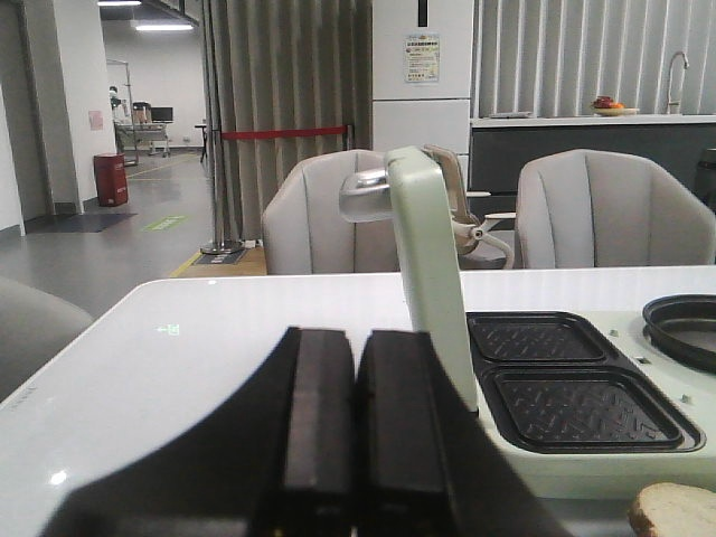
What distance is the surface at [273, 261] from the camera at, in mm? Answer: 1437 millimetres
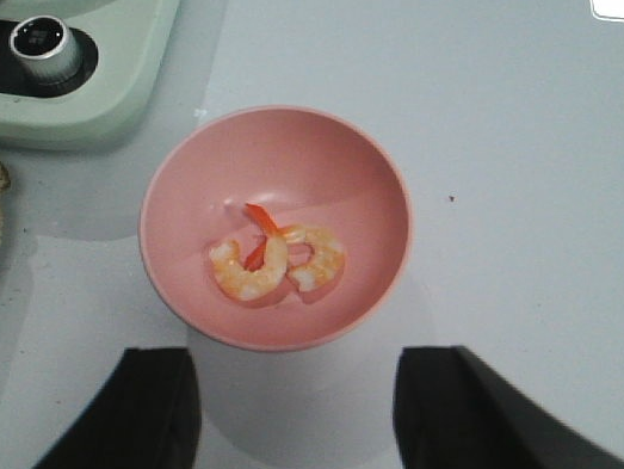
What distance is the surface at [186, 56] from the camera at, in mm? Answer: 405 millimetres
